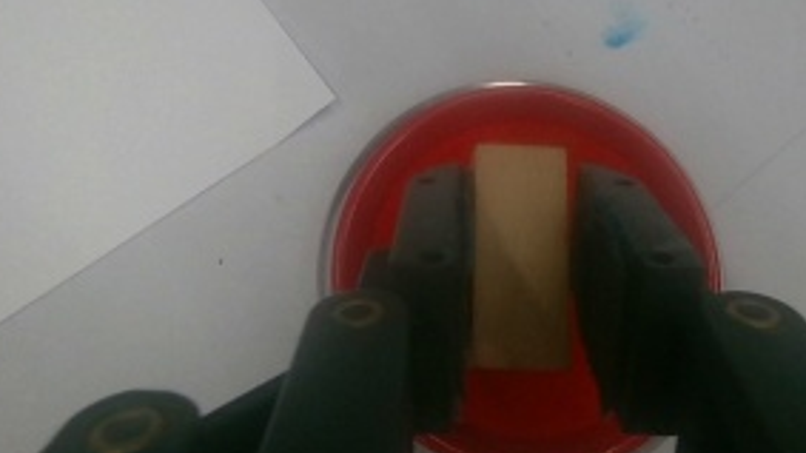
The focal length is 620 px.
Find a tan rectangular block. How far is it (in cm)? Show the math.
Location: (522, 249)
Opposite edges: (521, 146), (521, 368)
Size in pixels = 368 - 146 = 222 px
Actual size: about 3.5 cm
Depth = focal length * actual size / size in pixels = 620 * 3.5 / 222 = 9.8 cm
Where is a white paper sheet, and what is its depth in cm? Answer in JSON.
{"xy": [38, 72], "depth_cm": 13.3}
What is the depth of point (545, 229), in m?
0.10
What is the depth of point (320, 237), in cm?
13.0
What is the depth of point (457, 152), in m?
0.13
